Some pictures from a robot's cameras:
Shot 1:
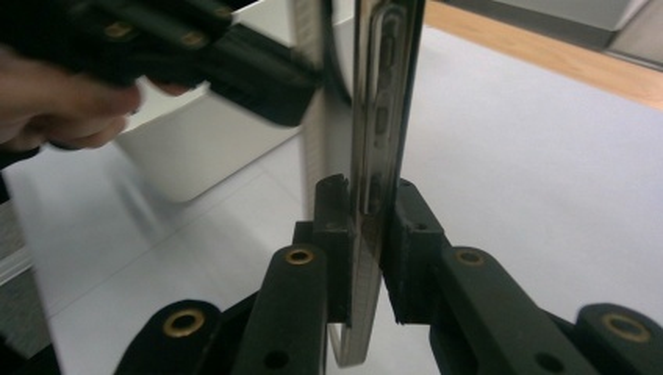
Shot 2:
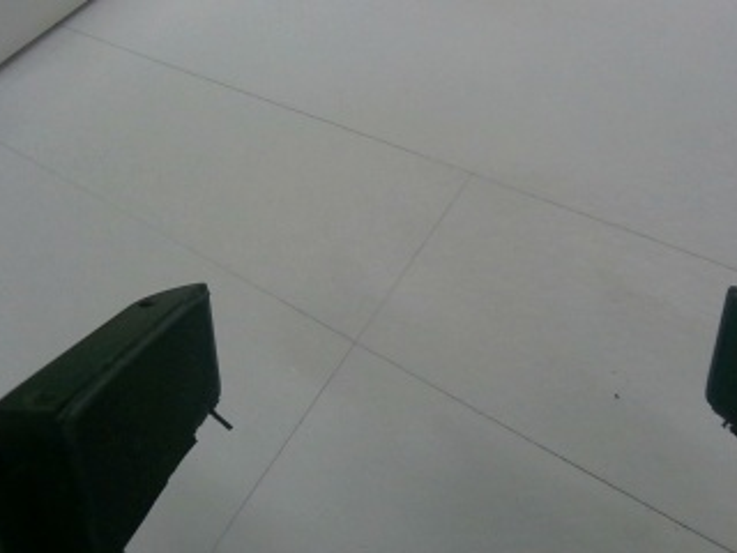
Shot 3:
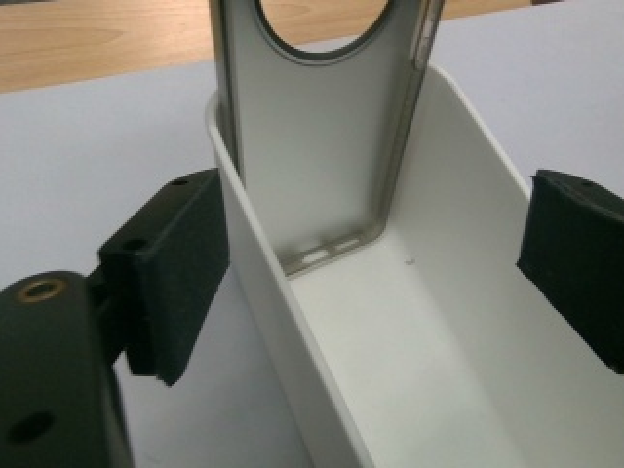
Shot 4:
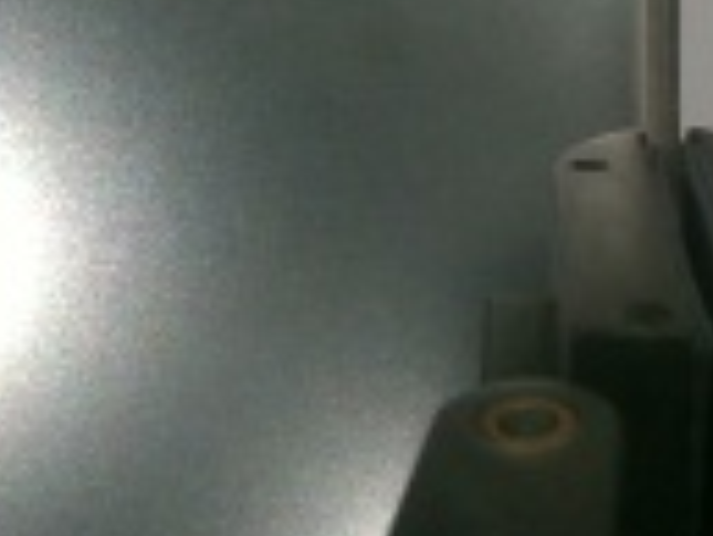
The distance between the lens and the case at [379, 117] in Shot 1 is 6.9 centimeters.
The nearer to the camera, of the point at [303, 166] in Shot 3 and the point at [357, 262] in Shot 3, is the point at [303, 166] in Shot 3.
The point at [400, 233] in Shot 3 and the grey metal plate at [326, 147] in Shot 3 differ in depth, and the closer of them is the grey metal plate at [326, 147] in Shot 3.
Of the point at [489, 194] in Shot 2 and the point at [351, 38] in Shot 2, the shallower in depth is the point at [489, 194] in Shot 2.
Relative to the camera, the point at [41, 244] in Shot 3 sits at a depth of 20.8 centimeters.
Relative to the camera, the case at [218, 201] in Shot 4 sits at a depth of 10.3 centimeters.
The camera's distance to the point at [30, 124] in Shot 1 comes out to 16.1 centimeters.
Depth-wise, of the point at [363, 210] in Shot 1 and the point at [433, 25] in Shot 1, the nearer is the point at [363, 210] in Shot 1.
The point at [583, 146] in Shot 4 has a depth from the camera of 9.4 centimeters.
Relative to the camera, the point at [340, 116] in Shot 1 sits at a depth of 14.0 centimeters.
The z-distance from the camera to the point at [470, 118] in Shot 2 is 24.0 centimeters.
